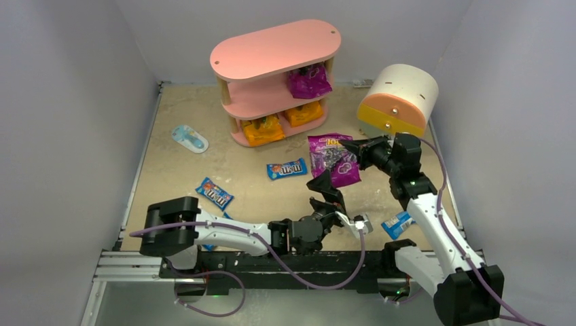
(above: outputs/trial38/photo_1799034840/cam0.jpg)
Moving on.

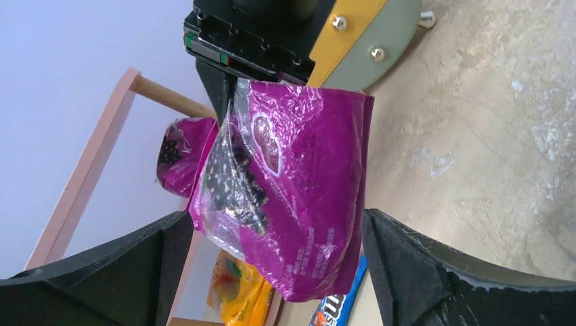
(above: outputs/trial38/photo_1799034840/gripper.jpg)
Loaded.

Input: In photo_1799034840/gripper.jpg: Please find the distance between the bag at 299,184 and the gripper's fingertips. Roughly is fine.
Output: 29 millimetres
